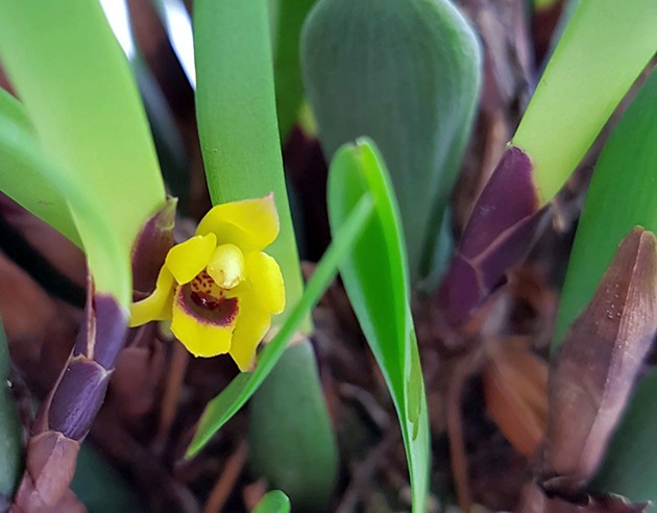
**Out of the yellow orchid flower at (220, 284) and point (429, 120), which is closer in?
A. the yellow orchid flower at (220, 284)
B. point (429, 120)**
A. the yellow orchid flower at (220, 284)

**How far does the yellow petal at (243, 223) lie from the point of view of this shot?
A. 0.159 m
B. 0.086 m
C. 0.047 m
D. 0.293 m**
A. 0.159 m

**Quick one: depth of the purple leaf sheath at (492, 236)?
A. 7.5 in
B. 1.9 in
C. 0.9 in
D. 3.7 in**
A. 7.5 in

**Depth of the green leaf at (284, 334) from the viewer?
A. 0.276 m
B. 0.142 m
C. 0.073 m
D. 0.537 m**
B. 0.142 m

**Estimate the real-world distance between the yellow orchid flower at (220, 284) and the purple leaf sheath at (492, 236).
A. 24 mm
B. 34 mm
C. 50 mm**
C. 50 mm

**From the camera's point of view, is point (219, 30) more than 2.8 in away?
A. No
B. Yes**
B. Yes

